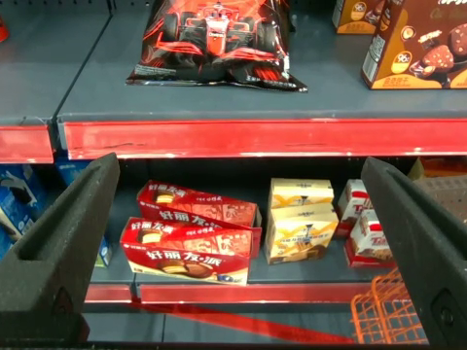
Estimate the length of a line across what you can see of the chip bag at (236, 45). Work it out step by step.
True size: about 16.6 cm
Endpoints: (143, 45), (288, 45)
Size in the image = 288 - 143 = 145 px
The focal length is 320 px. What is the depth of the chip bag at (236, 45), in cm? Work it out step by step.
Depth = focal length * true size / size in the image = 320 * 16.6 / 145 = 36.6 cm
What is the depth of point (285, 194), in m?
0.66
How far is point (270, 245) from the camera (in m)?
0.68
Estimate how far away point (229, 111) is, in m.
0.36
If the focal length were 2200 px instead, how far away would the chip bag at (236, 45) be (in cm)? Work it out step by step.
Depth = focal length * true size / size in the image = 2200 * 16.6 / 145 = 251.9 cm
